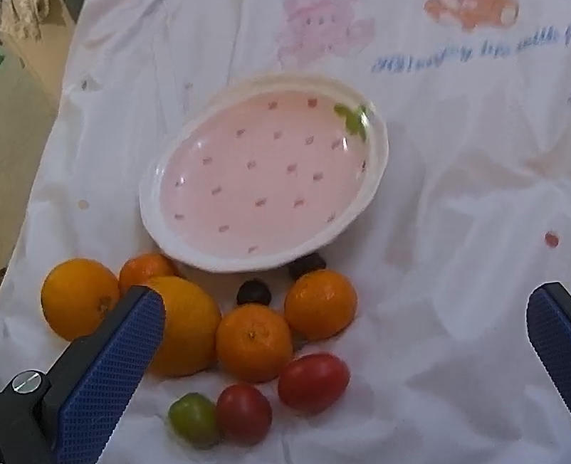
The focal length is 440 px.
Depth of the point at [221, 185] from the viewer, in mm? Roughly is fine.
357 mm
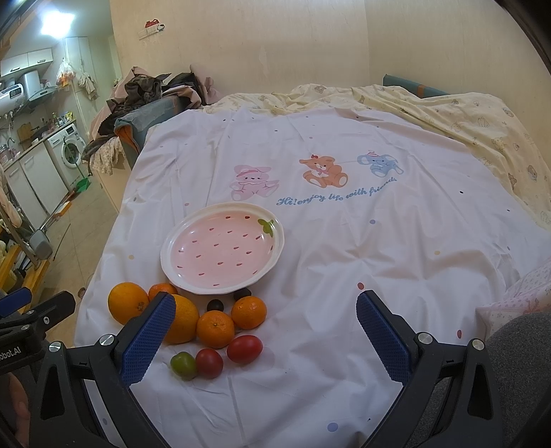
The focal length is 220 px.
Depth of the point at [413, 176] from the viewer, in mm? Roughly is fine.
438 mm
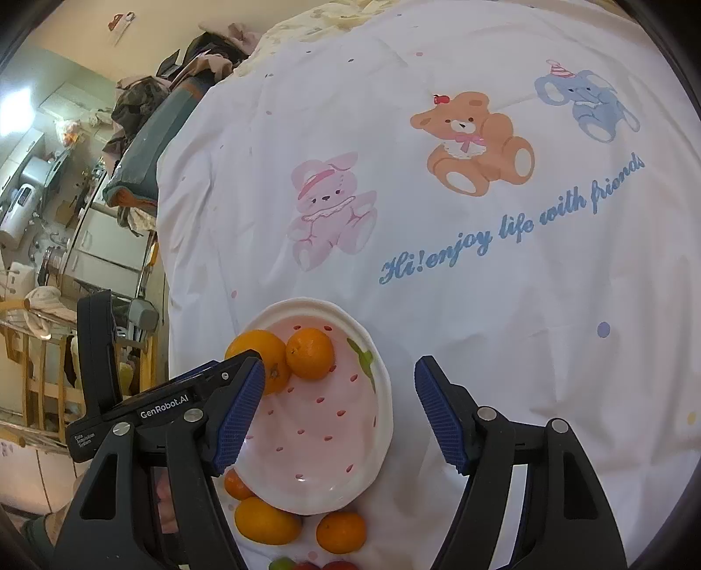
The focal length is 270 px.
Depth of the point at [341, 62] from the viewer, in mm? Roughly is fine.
351 mm
